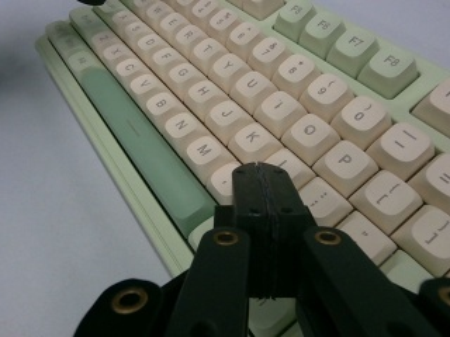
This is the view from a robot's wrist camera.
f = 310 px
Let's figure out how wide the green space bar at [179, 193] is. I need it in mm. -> That'd be about 17 mm.
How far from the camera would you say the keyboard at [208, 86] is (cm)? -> Roughly 15 cm from the viewpoint.
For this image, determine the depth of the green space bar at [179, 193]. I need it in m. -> 0.12 m, roughly.
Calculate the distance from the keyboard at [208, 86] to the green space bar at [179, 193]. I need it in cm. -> Straight line: 6 cm.
